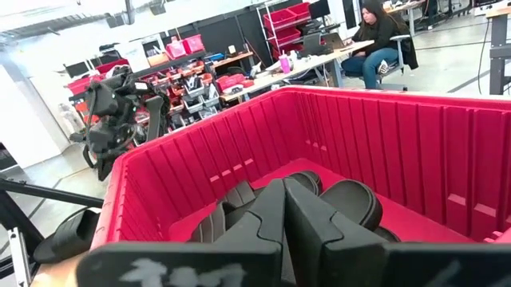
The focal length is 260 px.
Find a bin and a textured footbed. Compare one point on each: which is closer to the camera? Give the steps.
Bin: pixel (417, 144), depth ≈ 35.1 cm
Textured footbed: pixel (350, 196), depth ≈ 30.3 cm
Depths: 30.3 < 35.1
Answer: textured footbed
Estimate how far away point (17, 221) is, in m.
0.635
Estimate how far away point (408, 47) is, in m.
2.972
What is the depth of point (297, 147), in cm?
66.6
